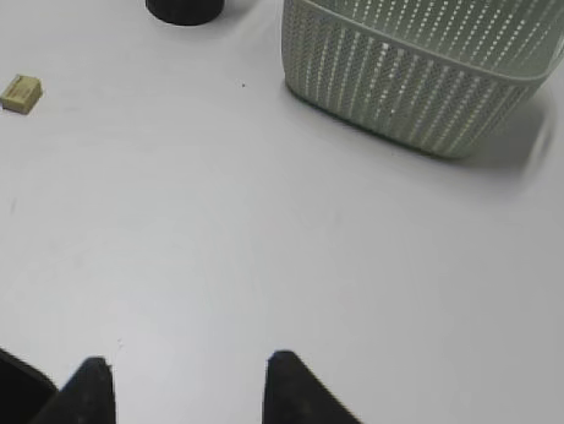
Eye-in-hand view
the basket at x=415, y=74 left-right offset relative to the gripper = Right: 6 inches.
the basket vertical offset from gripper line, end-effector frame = Up: 1 inch.
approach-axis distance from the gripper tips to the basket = 14 inches.
